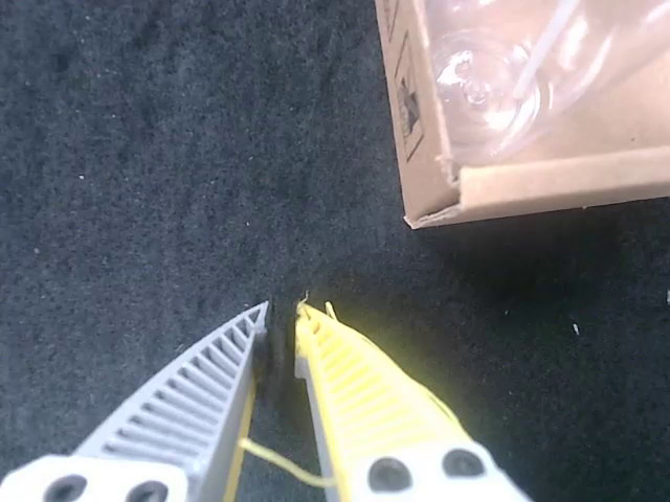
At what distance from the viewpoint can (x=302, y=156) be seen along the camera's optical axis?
141 millimetres

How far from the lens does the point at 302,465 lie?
13.4 cm

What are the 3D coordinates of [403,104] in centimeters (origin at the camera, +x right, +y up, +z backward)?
(2.0, 3.5, -11.9)

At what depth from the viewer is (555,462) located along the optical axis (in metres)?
0.133

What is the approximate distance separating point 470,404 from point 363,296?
0.042 meters

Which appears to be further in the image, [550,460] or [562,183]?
[550,460]

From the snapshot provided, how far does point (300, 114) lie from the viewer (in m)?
0.142

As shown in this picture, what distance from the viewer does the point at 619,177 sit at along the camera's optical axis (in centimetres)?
8.0

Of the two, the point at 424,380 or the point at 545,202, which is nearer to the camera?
the point at 545,202

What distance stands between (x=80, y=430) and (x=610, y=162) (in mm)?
145

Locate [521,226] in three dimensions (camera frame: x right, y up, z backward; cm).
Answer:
(5.8, 0.5, -13.9)

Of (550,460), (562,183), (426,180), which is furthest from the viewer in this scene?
(550,460)

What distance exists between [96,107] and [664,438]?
7.46 inches

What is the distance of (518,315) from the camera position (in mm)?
136

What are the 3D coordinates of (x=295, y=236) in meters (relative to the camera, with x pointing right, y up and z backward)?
(-0.008, 0.002, -0.139)

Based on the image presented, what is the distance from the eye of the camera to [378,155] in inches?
5.54

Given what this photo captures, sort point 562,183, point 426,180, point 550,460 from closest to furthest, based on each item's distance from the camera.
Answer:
point 562,183 < point 426,180 < point 550,460

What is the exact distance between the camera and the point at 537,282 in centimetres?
13.7

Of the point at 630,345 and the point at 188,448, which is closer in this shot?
the point at 188,448

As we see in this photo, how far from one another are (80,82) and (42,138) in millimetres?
20

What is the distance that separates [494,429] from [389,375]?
2.24 inches

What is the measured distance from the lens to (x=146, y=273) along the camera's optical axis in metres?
0.138

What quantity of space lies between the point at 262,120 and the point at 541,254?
0.091 meters
